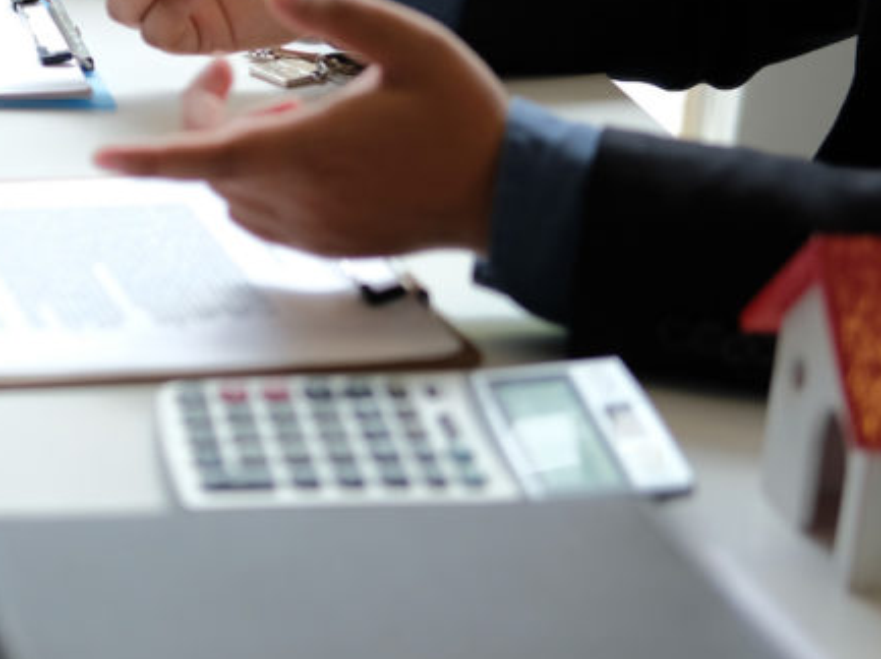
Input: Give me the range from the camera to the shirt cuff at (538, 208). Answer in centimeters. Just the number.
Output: 105.7
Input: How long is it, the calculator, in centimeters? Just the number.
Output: 16.5
